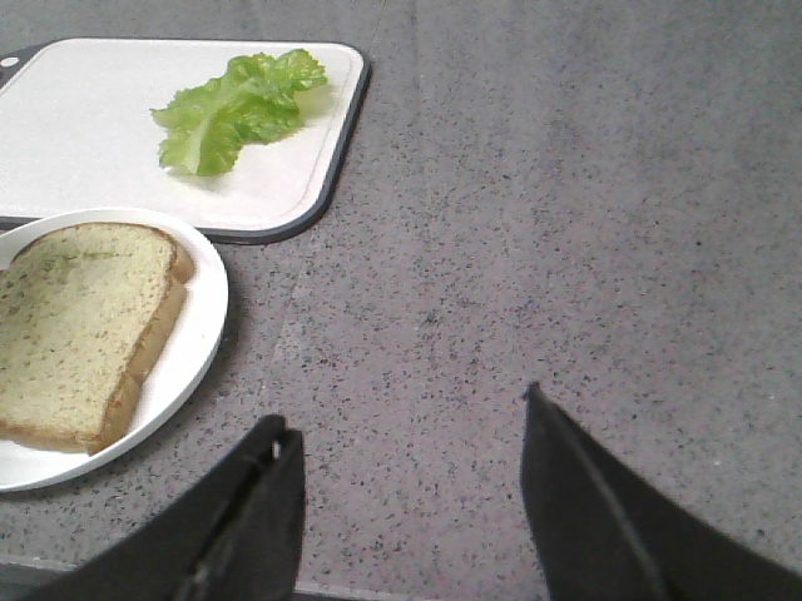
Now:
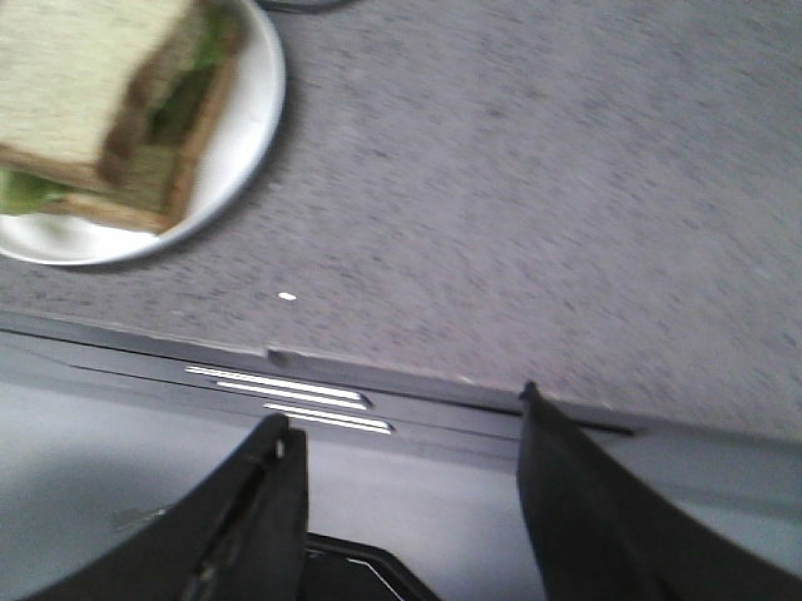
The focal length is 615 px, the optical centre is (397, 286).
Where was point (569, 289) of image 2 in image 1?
hidden
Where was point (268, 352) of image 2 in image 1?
hidden
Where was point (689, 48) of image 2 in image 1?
[595, 261]
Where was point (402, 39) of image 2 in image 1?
[344, 262]
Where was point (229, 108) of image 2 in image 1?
[179, 327]
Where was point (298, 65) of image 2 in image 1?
[246, 287]
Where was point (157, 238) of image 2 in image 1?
[90, 458]
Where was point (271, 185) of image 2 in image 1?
[216, 398]
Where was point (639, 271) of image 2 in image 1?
hidden
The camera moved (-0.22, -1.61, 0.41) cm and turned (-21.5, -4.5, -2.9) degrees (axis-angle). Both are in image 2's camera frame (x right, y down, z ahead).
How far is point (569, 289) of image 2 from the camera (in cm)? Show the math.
Match in image 1: hidden, so can't triangulate
Estimated depth ≈ 28.8 cm
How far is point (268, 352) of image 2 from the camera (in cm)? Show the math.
Match in image 1: hidden, so can't triangulate
Estimated depth ≈ 29.4 cm
